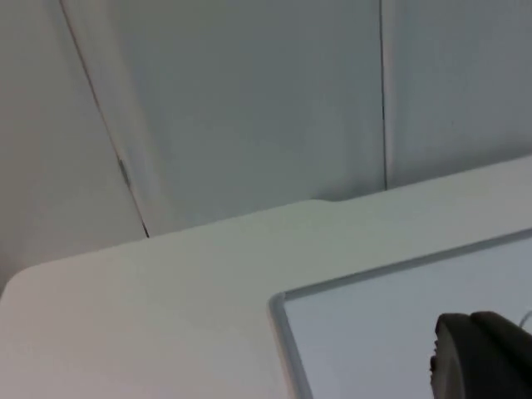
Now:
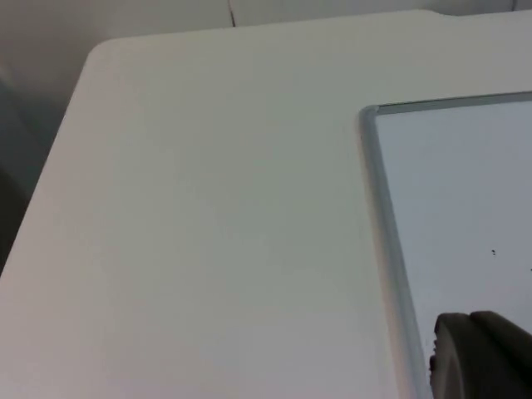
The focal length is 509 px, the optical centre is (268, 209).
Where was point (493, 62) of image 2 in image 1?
[376, 238]
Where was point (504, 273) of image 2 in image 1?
out of view
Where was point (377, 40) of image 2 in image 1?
[277, 231]
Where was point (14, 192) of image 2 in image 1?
out of view
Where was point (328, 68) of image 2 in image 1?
[237, 263]
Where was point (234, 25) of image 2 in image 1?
[148, 235]
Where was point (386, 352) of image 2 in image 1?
out of view
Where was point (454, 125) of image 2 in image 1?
[353, 300]
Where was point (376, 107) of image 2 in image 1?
[283, 294]
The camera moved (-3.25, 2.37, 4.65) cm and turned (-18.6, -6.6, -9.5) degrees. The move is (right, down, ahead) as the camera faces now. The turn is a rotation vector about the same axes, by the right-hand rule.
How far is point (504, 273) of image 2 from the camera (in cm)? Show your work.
Match in image 1: out of view, so can't triangulate
Estimated depth ≈ 43.5 cm
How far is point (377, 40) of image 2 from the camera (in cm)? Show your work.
Match in image 1: (277, 231)
Lens distortion: small
Without the rotation = (277, 231) rotated by (18.6, 6.6, 9.5) degrees = (348, 68)
Parallax in x = 348 − 377 = -29 px
Pixels from centre = 348 − 268 = 80 px
Depth = (focal length × move right − pixels from centre × move ahead) / parallax = (509 × (-3.25) − 80 × 4.65) / (-29) = (-1654.25 − 372) / (-29) = -2026.25 / (-29) = 69.9 cm
